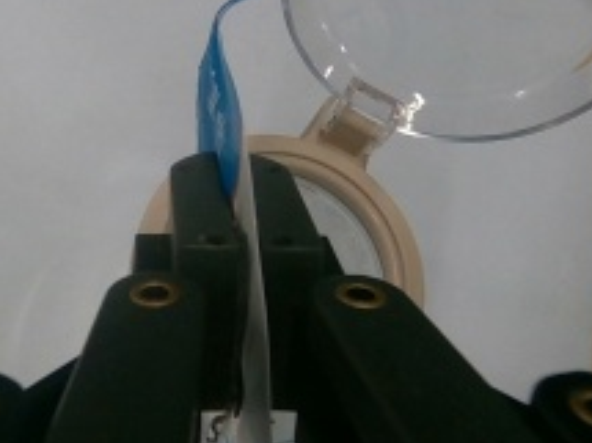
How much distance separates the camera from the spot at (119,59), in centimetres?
About 27.1 cm.
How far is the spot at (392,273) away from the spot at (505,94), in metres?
Roughly 0.054 m.
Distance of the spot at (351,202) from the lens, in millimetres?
177 mm or so.
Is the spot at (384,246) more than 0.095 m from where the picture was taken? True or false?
true
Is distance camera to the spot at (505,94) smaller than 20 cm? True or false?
true
